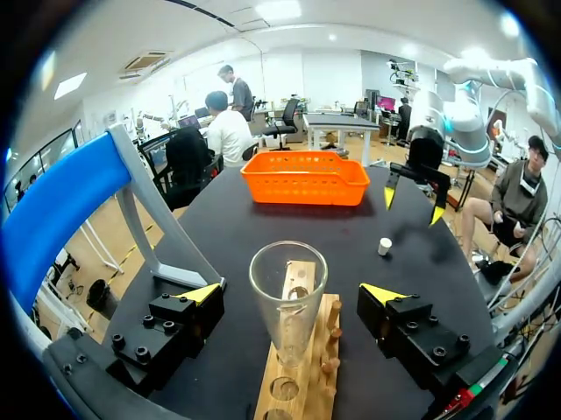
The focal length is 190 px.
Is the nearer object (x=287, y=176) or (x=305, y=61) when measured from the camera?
(x=287, y=176)

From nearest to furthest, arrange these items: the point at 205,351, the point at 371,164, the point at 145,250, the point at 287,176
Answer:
the point at 205,351
the point at 145,250
the point at 287,176
the point at 371,164

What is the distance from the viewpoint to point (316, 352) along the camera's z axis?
0.584 ft

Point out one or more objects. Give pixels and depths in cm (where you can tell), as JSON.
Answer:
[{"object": "wooden rack", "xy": [302, 367], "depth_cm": 16.3}, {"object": "test tube", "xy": [287, 293]}]

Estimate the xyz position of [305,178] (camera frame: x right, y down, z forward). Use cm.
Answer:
(3.5, -8.5, 39.0)

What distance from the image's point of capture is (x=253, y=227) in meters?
0.39

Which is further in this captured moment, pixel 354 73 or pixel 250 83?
pixel 250 83

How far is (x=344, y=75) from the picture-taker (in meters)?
3.62

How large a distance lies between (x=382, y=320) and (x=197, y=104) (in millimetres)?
6370

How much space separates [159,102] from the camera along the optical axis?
3537 millimetres

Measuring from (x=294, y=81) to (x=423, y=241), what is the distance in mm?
5062

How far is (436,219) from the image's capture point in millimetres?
246

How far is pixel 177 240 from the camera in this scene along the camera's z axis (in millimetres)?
202

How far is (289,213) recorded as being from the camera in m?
0.42

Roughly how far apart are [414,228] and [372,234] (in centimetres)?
11.1

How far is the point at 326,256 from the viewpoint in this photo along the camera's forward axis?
31.6 cm

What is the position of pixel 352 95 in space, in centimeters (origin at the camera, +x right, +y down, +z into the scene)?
(168.5, -327.5, 394.0)

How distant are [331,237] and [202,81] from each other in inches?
242.72
